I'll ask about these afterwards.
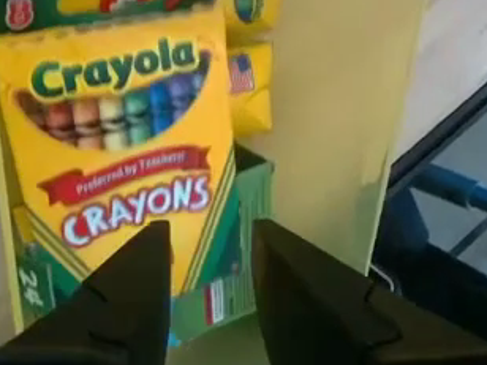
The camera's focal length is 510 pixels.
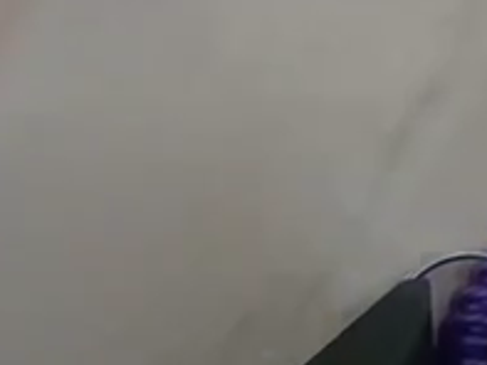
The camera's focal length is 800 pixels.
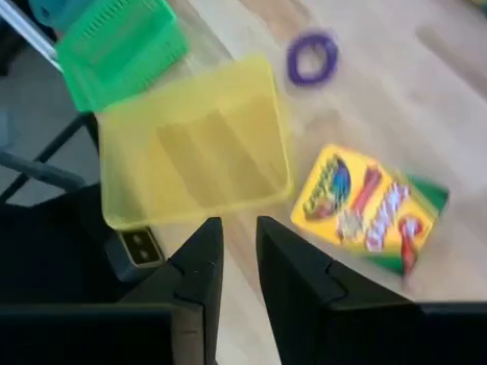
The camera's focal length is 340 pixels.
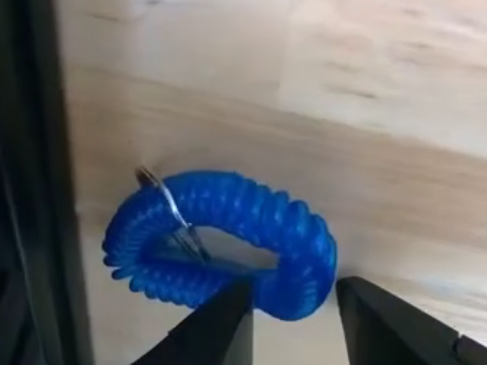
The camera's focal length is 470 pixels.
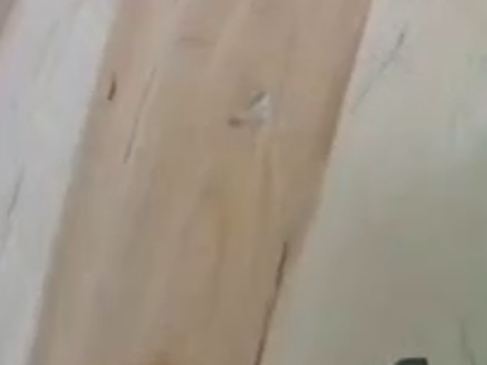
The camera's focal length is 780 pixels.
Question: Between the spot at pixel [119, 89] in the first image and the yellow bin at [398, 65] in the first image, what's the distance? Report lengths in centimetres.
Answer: 8.9 centimeters.

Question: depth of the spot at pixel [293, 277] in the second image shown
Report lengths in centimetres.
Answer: 10.8 centimeters.

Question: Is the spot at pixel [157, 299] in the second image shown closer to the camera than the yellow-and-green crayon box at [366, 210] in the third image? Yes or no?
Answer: Yes.

